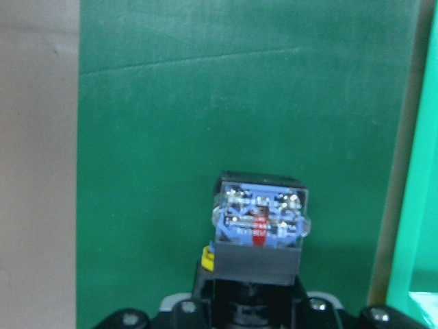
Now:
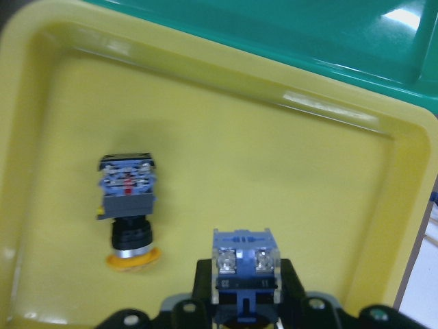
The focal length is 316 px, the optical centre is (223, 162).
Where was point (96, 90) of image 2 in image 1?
out of view
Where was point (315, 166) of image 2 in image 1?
out of view
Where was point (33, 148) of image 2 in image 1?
out of view
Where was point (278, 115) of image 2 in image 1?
out of view
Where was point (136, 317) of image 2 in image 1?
on the gripper
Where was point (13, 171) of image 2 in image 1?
out of view
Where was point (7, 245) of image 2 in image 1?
out of view
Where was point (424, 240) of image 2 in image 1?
out of view
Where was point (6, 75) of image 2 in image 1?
out of view
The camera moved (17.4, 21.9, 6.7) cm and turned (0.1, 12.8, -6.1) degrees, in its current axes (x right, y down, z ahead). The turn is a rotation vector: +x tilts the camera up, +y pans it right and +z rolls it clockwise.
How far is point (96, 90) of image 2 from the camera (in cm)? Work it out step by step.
Match in image 1: out of view, so can't triangulate
Depth by eye ≈ 20.8 cm
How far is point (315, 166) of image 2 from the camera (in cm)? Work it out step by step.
Match in image 1: out of view, so can't triangulate
Depth by eye ≈ 25.5 cm
